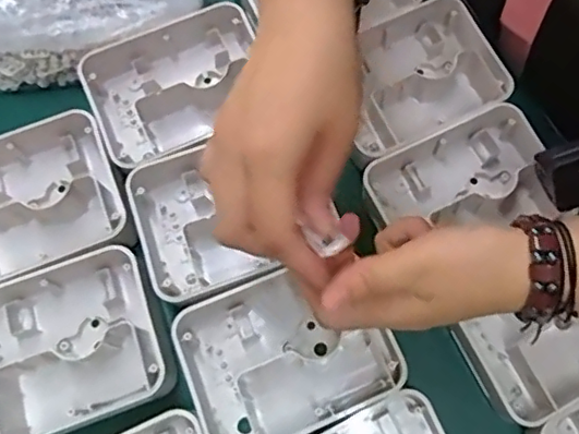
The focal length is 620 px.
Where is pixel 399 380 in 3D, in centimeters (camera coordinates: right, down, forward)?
(6.9, 10.0, 38.5)

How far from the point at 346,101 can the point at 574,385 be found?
26.7cm

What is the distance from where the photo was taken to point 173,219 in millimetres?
456

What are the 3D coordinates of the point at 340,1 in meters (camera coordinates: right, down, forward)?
(0.024, -0.097, 0.272)

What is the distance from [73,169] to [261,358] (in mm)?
188

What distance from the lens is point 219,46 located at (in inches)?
19.50

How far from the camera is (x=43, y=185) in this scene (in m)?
0.461

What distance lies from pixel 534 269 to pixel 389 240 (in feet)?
0.268

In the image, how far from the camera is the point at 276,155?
26.9 cm

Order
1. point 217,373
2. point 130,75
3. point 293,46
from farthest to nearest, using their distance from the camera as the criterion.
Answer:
point 130,75, point 217,373, point 293,46

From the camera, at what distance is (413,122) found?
0.476 m

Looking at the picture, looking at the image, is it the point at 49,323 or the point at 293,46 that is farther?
the point at 49,323

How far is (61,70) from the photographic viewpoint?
48.1cm

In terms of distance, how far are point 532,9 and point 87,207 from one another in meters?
0.341

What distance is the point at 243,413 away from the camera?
1.365 ft

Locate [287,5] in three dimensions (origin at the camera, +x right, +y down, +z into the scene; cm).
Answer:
(0.0, -9.3, 26.9)

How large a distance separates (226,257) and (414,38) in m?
0.228

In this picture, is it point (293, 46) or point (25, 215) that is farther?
point (25, 215)

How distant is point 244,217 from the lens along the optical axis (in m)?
0.285

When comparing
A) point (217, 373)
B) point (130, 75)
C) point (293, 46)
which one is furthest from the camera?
point (130, 75)

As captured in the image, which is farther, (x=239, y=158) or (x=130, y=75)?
(x=130, y=75)

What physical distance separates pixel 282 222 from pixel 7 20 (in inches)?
10.89

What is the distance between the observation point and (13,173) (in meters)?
0.470
